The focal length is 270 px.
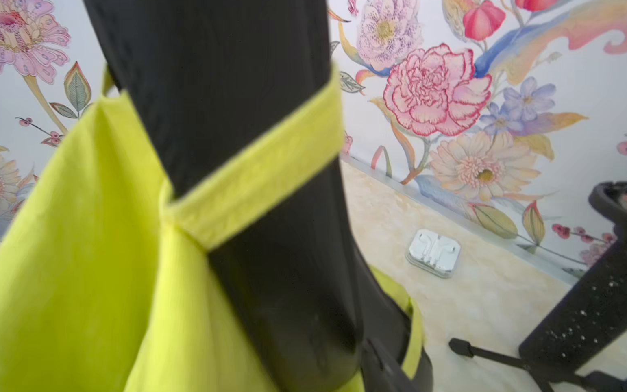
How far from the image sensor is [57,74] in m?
0.46

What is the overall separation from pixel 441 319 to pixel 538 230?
198 mm

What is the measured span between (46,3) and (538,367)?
81.1 cm

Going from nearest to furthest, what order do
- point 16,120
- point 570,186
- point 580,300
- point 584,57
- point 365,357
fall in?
point 365,357
point 580,300
point 584,57
point 570,186
point 16,120

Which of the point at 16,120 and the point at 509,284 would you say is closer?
the point at 509,284

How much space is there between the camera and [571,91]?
0.34 meters

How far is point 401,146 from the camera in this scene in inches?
20.54

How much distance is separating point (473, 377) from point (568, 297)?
0.11 m

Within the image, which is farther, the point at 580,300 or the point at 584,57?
the point at 584,57

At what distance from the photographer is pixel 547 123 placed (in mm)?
364

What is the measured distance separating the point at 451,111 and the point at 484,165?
0.09 meters

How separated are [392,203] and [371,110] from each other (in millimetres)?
171

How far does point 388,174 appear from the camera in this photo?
22.45 inches

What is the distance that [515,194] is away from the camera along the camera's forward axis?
42.1 centimetres

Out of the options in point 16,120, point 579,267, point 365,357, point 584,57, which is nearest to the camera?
point 365,357

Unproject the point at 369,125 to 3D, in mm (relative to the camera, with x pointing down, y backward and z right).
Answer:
(-128, -556, 104)

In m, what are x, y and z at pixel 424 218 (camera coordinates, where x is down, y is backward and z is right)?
(0.035, -0.467, 0.175)

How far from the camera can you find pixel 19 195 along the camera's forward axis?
1.595ft

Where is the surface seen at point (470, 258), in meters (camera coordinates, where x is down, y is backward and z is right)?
(0.082, -0.411, 0.215)

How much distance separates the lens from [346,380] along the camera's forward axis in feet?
0.32

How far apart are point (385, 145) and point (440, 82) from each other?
0.14 metres

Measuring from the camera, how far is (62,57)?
45.5cm

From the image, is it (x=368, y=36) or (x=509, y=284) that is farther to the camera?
(x=368, y=36)
